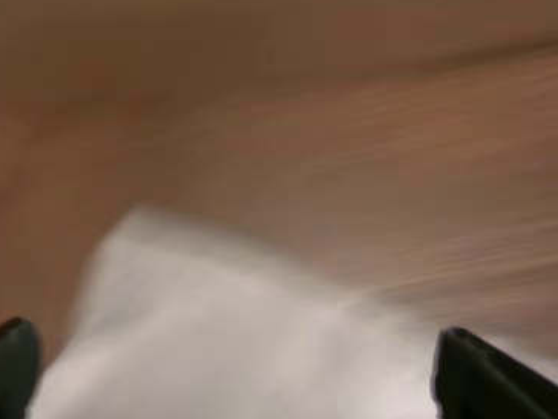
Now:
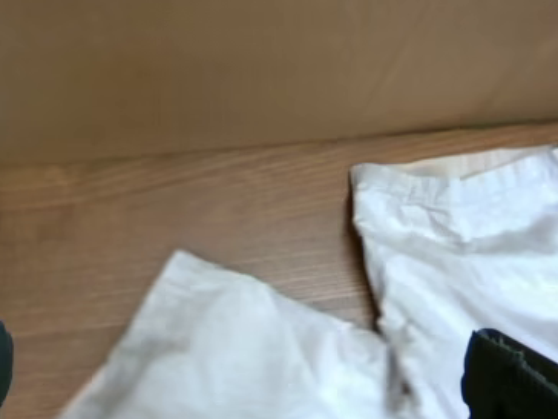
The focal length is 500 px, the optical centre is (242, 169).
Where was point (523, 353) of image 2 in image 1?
on the gripper
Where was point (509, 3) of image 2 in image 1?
out of view
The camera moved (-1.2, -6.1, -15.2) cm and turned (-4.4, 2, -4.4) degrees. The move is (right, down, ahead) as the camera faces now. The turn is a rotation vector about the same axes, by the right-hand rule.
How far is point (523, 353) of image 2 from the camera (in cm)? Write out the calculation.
Match in image 1: it moves with the camera, so can't triangulate
Estimated depth ≈ 7.9 cm
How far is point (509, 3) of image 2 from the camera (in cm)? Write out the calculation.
Match in image 1: out of view, so can't triangulate
Estimated depth ≈ 35.2 cm
